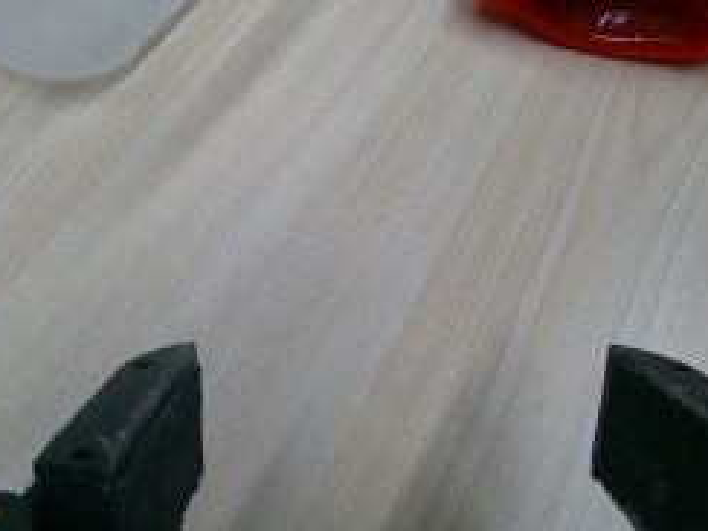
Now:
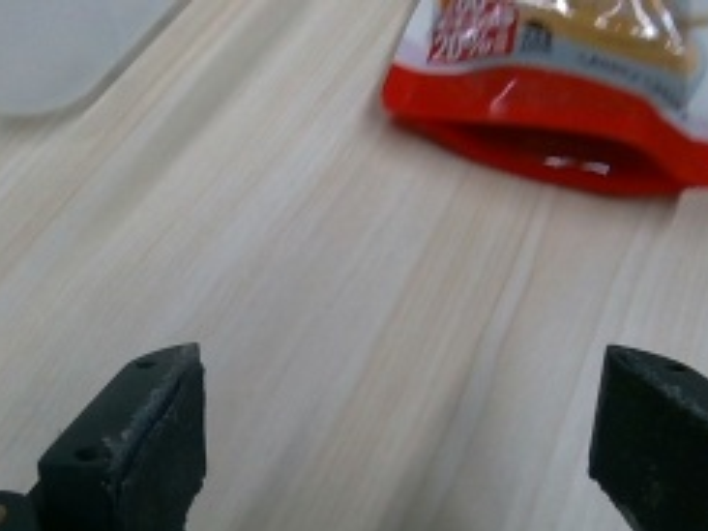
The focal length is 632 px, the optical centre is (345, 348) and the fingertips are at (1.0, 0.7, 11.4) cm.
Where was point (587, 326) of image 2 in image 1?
[623, 296]
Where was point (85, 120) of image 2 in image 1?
[127, 85]
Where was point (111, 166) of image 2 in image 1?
[153, 131]
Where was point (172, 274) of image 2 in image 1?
[212, 238]
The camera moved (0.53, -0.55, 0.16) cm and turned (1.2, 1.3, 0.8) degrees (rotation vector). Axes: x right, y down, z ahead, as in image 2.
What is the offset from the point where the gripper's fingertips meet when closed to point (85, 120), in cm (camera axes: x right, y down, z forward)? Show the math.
In image 1: (127, 85)
Lens distortion: small
Without the rotation = (127, 85) rotated by (-1.2, -1.3, -0.8) degrees = (109, 101)
Shift in x = 109 - 85 = 24 px
Pixels from centre = 109 - 345 = -236 px
Depth = (focal length × move right - pixels from centre × move ahead) / shift = (632 × 0.53 - (-236) × 0.16) / 24 = (334.96 - (-37.76)) / 24 = 372.72 / 24 = 15.5 cm
Right of the camera = (x - centre x) × depth / focal length = (85 - 345) × 15.5 / 632 = -6.4 cm
Down from the camera = (y - centre y) × depth / focal length = (120 - 348) × 15.5 / 632 = -5.6 cm
Offset = (right, down, depth) - fingertips = (-6.4, -5.6, 15.5) - (1.0, 0.7, 11.4) = (-7.4, -6.3, 4.1) cm
Between the fingers? no
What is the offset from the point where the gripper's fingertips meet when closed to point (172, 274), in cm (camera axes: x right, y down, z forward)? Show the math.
In image 1: (212, 238)
Lens distortion: small
Without the rotation = (212, 238) rotated by (-1.2, -1.3, -0.8) degrees = (196, 253)
Shift in x = 196 - 172 = 24 px
Pixels from centre = 196 - 345 = -149 px
Depth = (focal length × move right - pixels from centre × move ahead) / shift = (632 × 0.53 - (-149) × 0.16) / 24 = (334.96 - (-23.84)) / 24 = 358.8 / 24 = 15.0 cm
Right of the camera = (x - centre x) × depth / focal length = (172 - 345) × 15.0 / 632 = -4.1 cm
Down from the camera = (y - centre y) × depth / focal length = (274 - 348) × 15.0 / 632 = -1.8 cm
Offset = (right, down, depth) - fingertips = (-4.1, -1.8, 15.0) - (1.0, 0.7, 11.4) = (-5.1, -2.5, 3.6) cm
Between the fingers? no
